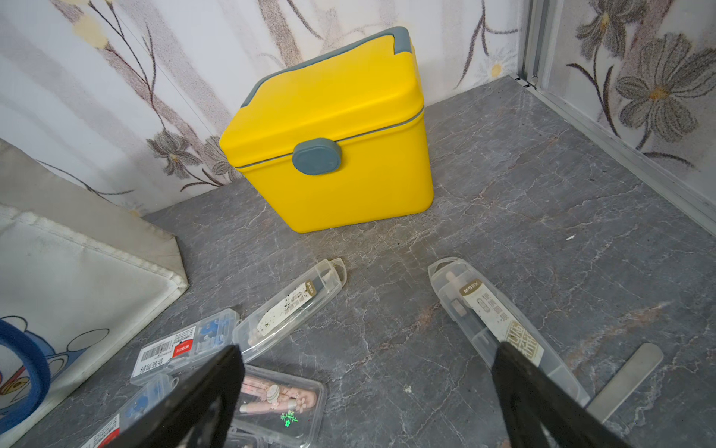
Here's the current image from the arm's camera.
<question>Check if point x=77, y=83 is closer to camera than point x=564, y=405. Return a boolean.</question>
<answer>False</answer>
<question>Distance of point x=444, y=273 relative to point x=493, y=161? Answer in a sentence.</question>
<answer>In the real scene, point x=493, y=161 and point x=444, y=273 are separated by 17.1 cm, point to point.</answer>
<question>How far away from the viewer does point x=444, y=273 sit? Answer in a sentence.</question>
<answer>The distance between the lens and point x=444, y=273 is 24.8 cm.</answer>
